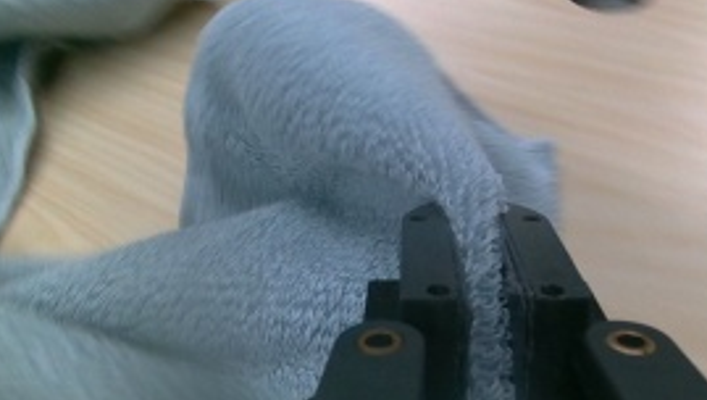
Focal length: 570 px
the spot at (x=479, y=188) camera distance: 11 centimetres
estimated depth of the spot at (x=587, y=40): 28 centimetres
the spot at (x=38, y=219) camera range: 27 centimetres
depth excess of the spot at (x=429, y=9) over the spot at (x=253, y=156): 14 centimetres
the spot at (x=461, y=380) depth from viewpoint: 8 centimetres
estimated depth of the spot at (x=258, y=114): 16 centimetres
